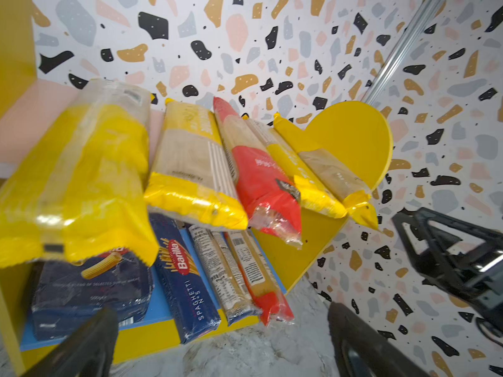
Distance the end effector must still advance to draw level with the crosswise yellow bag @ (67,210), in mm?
30 mm

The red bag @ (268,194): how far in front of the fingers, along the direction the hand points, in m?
0.111 m

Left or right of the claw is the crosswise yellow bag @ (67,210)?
left

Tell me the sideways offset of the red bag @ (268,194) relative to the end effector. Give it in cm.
4.3 cm right

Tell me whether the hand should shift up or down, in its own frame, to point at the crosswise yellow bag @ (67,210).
up

